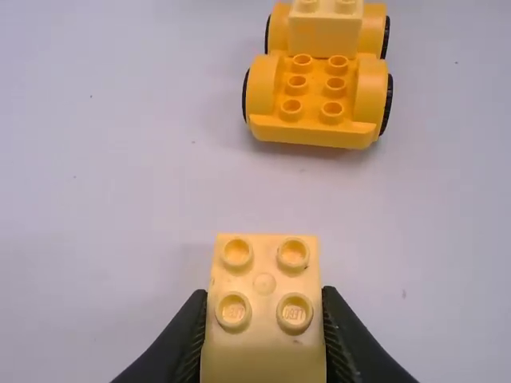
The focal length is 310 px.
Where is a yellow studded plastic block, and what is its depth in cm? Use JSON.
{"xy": [265, 337], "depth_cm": 8.0}
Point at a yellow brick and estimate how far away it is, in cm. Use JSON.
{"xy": [325, 27], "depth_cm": 13.6}
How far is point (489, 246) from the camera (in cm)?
11.2
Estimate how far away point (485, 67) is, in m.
0.17
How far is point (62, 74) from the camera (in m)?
0.20
